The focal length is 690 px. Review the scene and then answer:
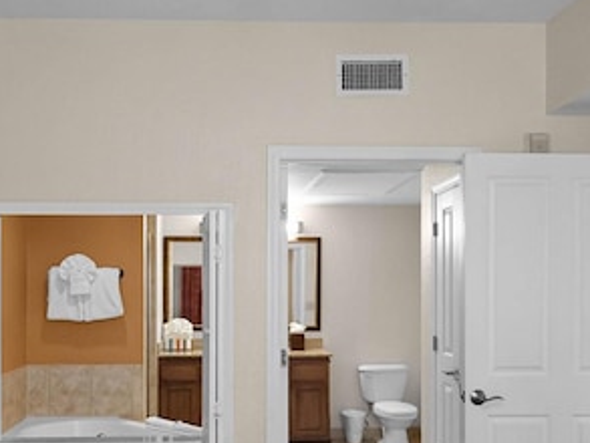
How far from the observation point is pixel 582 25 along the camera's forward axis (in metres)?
3.35

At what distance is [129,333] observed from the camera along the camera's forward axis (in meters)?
3.89

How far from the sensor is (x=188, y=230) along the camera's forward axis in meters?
4.80

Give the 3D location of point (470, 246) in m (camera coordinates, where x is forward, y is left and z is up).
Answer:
(3.30, -0.80, -0.13)

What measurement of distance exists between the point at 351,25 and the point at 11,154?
1.76 metres

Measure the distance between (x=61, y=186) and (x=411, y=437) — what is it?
15.1ft

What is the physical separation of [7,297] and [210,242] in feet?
3.87

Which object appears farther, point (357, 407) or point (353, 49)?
point (357, 407)

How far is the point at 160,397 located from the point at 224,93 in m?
1.90

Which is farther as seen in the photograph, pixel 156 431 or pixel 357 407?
pixel 357 407

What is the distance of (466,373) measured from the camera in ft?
10.7

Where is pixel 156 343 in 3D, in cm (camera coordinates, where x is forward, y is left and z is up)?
(409, 84, -74)

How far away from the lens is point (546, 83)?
3.68 m

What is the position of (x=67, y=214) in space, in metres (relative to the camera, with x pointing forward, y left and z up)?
(3.39, 1.13, 0.03)

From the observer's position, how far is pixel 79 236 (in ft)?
12.4

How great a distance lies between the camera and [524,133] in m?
3.65

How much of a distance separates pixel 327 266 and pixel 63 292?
11.6 ft

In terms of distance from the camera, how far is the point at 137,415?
3730mm

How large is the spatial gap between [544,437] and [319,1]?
7.41ft

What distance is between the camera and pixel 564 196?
339 cm

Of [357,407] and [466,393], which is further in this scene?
[357,407]
